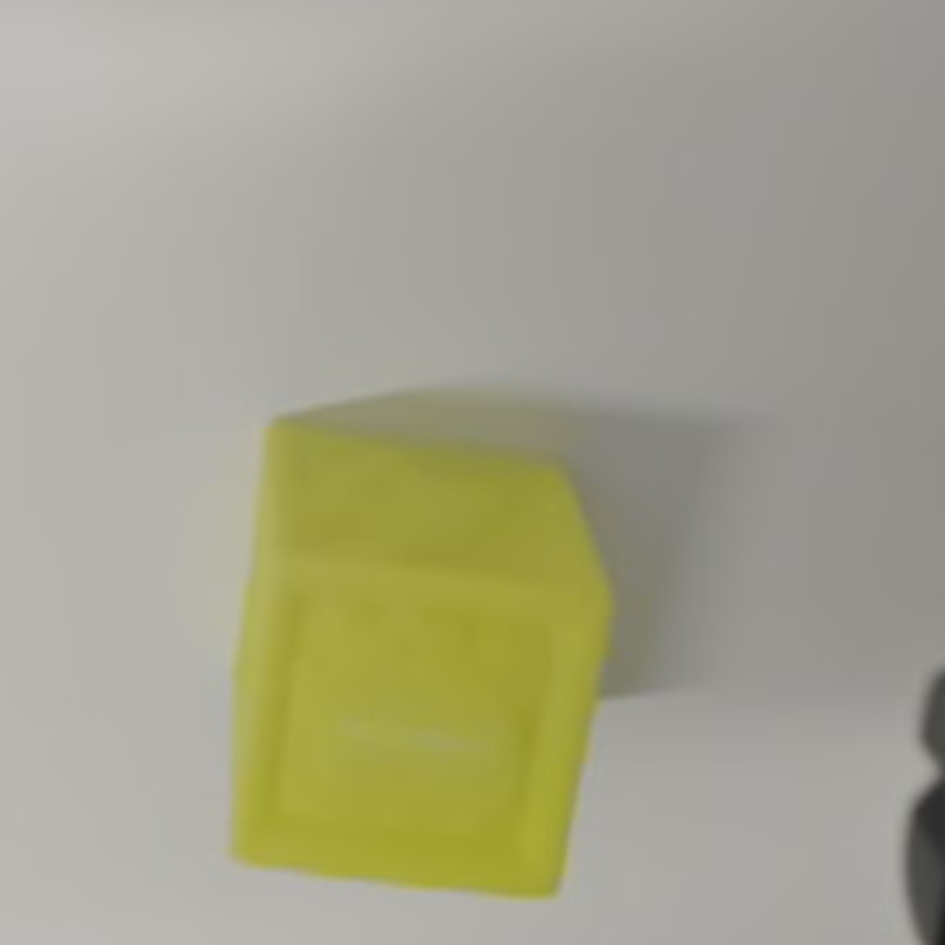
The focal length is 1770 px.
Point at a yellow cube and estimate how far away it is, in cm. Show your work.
Pixel: (432, 607)
Edges: (395, 879), (450, 448)
Apparent size = sqrt((450 - 395)^2 + (879 - 448)^2) = 434 px
Actual size ≈ 7.3 cm
Distance from the camera = focal length * actual size / apparent size = 1770 * 7.3 / 434 = 29.8 cm
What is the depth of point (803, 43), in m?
0.30
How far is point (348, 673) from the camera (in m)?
0.28
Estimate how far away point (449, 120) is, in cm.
30.6
